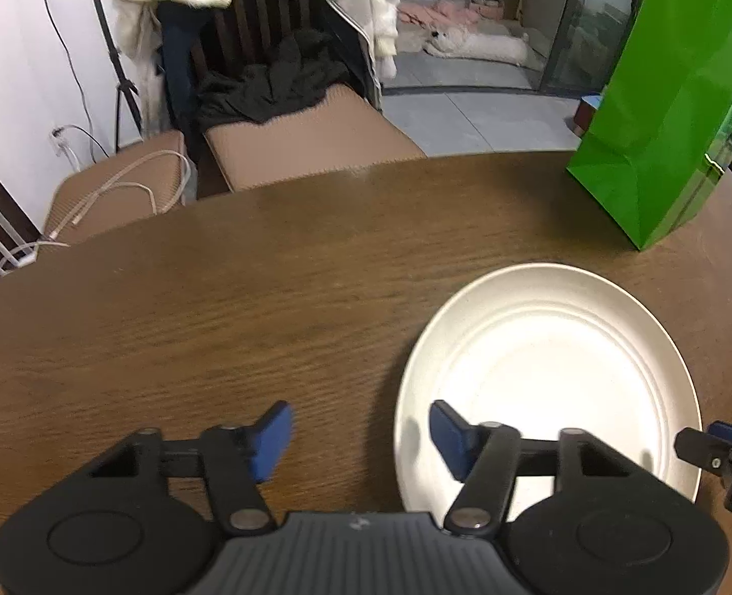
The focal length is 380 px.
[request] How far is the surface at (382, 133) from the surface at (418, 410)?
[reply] ~68.9 centimeters
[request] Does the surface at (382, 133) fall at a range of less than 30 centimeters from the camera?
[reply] no
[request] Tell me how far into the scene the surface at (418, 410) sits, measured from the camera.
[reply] ~17.2 centimeters
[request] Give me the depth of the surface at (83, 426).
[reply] ~17.5 centimeters
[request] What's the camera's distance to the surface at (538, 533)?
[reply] ~5.1 centimeters
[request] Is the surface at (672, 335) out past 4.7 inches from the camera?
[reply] yes
